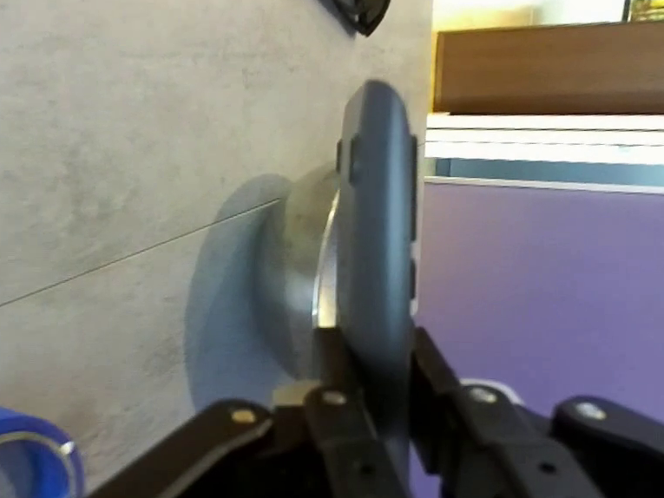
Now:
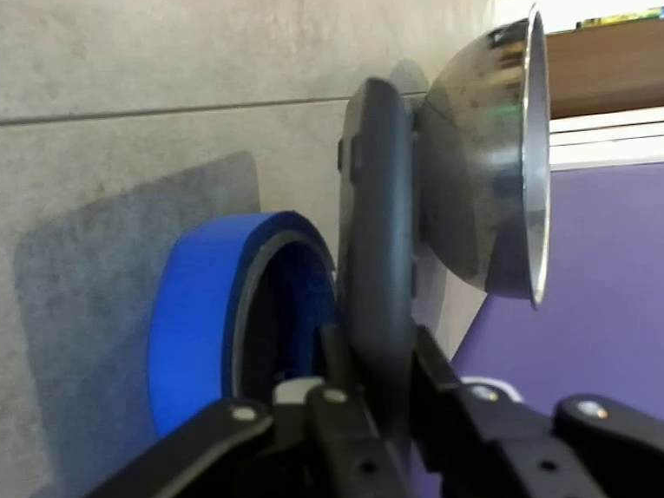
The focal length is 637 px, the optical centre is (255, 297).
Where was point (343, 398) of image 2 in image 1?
on the gripper
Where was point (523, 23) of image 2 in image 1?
hidden
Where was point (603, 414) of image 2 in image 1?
on the gripper
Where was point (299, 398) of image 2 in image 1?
on the gripper
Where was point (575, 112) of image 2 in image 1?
[583, 110]
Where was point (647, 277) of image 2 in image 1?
[547, 333]
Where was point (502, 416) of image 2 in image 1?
on the gripper
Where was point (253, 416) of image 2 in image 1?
on the gripper
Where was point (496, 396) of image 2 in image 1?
on the gripper
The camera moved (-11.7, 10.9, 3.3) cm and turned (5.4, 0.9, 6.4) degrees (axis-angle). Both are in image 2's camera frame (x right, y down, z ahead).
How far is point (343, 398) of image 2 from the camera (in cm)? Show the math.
Match in image 1: it moves with the camera, so can't triangulate
Depth: about 12.6 cm
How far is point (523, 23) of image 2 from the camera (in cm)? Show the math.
Match in image 1: hidden, so can't triangulate
Depth: about 38.1 cm
